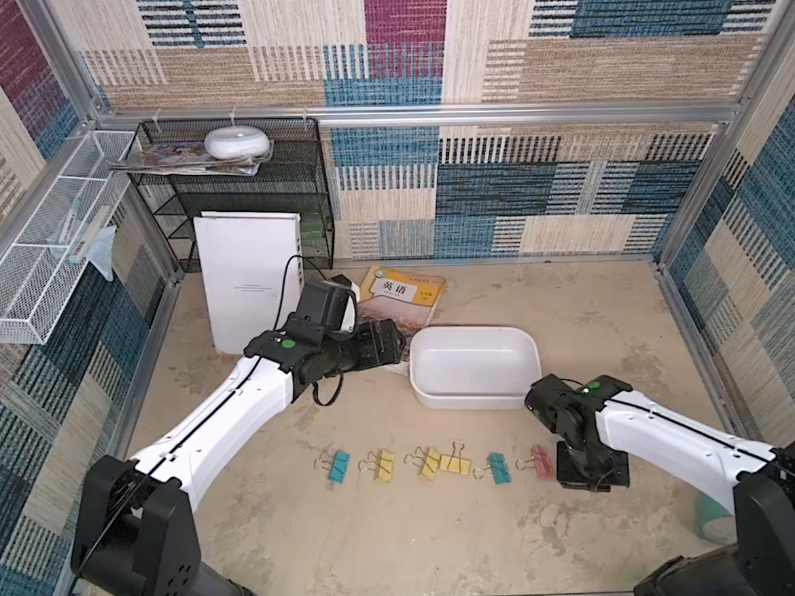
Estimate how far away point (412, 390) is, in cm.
94.5
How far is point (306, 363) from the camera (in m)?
0.60
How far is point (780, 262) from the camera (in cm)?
90.0
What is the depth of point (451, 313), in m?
1.13
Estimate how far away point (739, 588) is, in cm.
51.6
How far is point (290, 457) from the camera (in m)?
0.93
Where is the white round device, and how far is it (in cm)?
(233, 142), 87.5 cm
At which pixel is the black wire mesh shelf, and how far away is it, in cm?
(291, 180), 110.0 cm
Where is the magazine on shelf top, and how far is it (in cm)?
(191, 157), 92.0 cm
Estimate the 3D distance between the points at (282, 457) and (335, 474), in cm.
11.0
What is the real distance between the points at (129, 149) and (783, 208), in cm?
113.1
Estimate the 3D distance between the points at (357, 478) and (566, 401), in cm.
41.9
